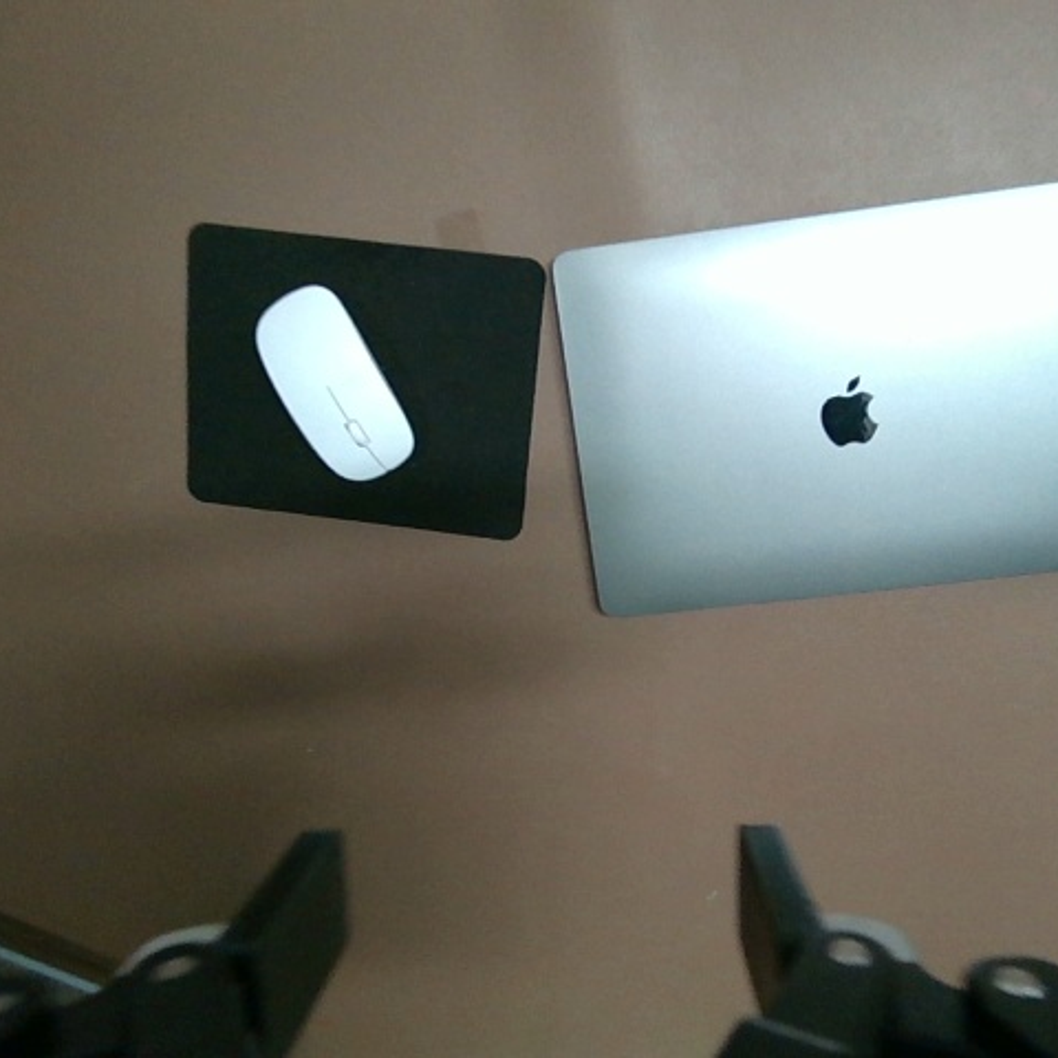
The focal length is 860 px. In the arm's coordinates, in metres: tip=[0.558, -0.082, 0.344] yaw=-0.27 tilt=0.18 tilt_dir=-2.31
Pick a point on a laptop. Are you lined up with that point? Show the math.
Laptop: at (867, 397)
Going straight down, the gripper lands at: (627, 501)
Offset right in the picture: about 0.134 m
Offset up in the picture: about 0.058 m
Picture right, in the arm's axes = (cos(yaw), sin(yaw)) = (cos(-0.27), sin(-0.27)) = (0.964, -0.267)
Picture up, in the arm's axes = (-sin(yaw), cos(yaw)) = (0.267, 0.964)
Move = offset right * picture right + offset up * picture up = 0.134 * (0.964, -0.267) + 0.058 * (0.267, 0.964) = (0.145, 0.020) m
Goal = tip + move = (0.558, -0.082) + (0.145, 0.020) = (0.703, -0.062) m
Distance to move = sqrt(0.145^2 + 0.020^2) = 0.146 m
Lined up (within 0.02 m)? 0.146 >= 0.02, so no
